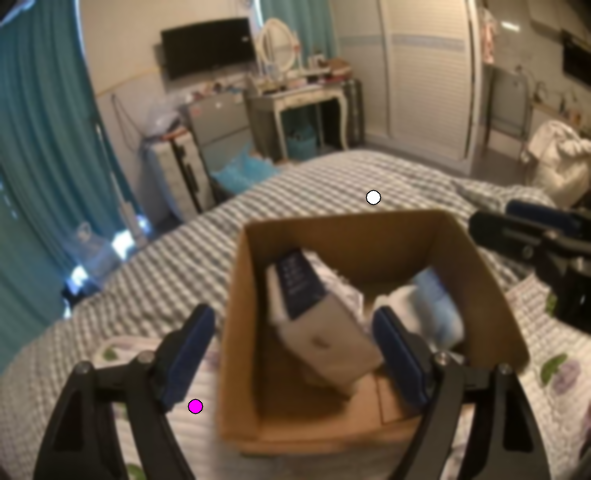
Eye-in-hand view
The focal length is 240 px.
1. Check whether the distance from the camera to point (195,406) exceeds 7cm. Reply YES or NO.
YES
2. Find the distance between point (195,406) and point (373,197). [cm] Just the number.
39
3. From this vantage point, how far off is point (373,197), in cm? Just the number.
39
